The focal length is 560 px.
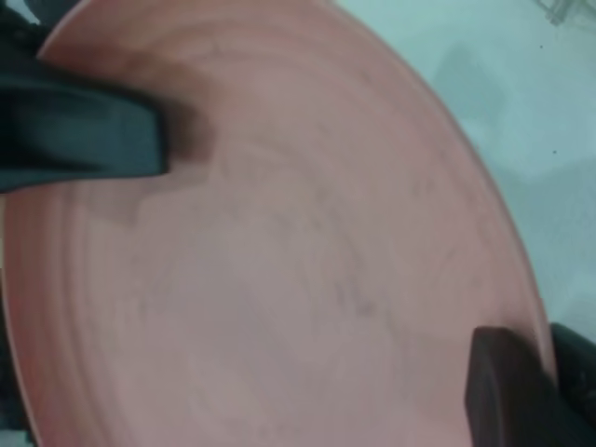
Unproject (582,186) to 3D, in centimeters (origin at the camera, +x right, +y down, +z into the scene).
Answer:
(15.0, -2.2, 29.7)

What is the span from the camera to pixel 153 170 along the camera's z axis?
0.176 m

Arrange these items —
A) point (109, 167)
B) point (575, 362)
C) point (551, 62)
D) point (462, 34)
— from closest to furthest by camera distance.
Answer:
point (575, 362) → point (109, 167) → point (551, 62) → point (462, 34)

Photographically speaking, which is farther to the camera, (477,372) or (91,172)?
(91,172)

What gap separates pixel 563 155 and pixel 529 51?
0.073m

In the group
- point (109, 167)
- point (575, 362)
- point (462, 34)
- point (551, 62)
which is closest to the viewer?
point (575, 362)

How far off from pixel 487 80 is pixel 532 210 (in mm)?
93

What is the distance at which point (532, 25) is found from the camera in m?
0.340

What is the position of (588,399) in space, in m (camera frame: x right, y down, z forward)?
(0.055, 0.032, 0.107)

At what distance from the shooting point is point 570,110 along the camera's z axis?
31.0 cm

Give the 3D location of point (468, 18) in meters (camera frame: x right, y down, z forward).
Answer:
(0.118, -0.141, 0.383)

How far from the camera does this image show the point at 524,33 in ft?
1.127

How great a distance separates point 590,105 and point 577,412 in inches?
9.46

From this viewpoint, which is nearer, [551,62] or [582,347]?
[582,347]

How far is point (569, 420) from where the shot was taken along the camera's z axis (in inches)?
3.44

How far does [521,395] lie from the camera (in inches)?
3.71

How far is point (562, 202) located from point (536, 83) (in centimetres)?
7.5

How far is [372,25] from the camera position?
0.467 metres

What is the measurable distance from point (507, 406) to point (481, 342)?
2.6 centimetres

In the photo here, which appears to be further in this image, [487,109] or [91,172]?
[487,109]

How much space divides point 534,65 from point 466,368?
10.20 inches

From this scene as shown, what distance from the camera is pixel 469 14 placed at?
1.257ft

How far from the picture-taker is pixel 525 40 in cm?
34.2
